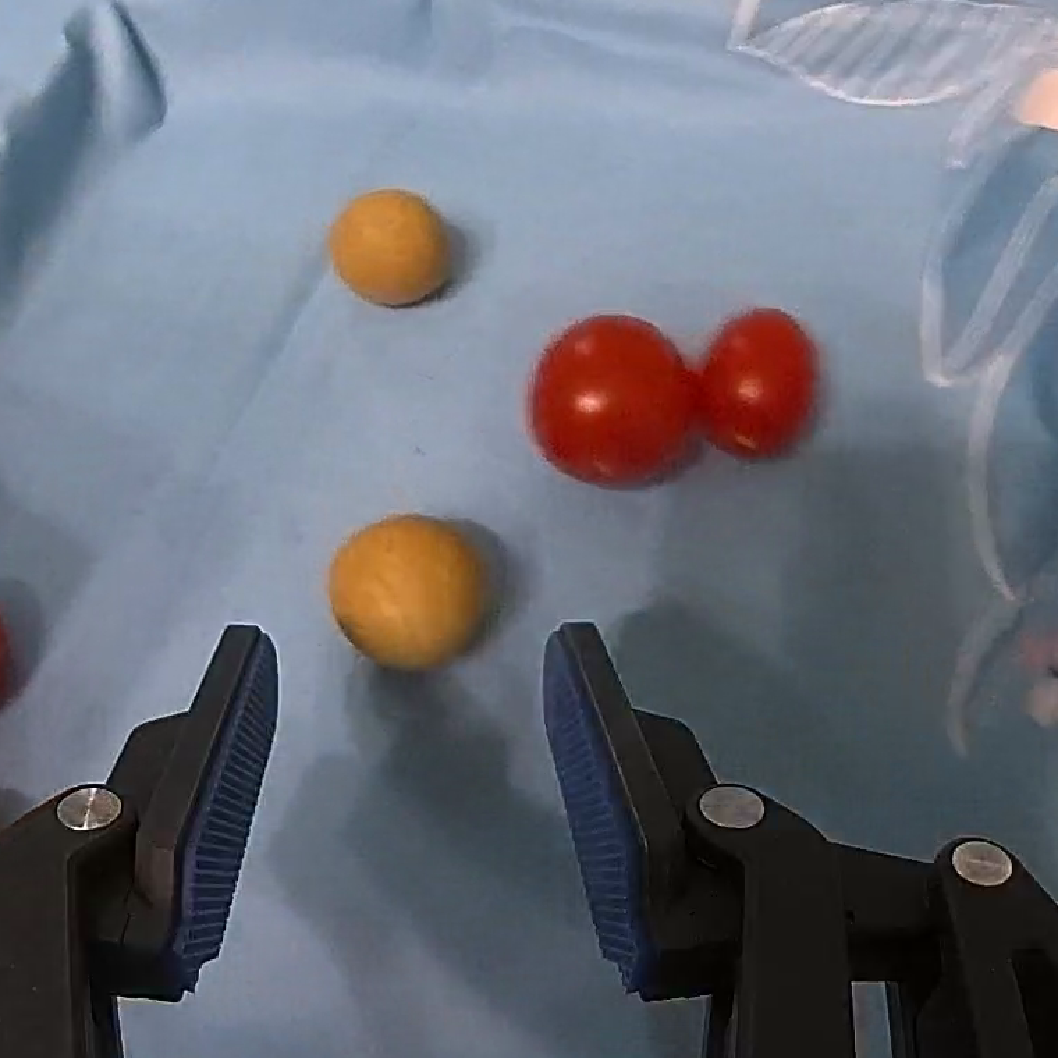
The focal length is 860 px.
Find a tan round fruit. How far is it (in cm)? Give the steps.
Location: (409, 592)
Edges: (360, 532), (460, 652)
Size in pixels = √((460 - 360)² + (652 - 532)²) = 156 px
True size ≈ 2.6 cm
Depth = focal length · true size / size in pixels = 860 · 2.6 / 156 = 14.3 cm
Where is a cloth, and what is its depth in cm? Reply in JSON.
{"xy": [712, 7], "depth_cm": 19.5}
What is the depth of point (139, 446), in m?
0.184
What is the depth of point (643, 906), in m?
0.068
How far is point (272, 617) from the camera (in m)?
0.158
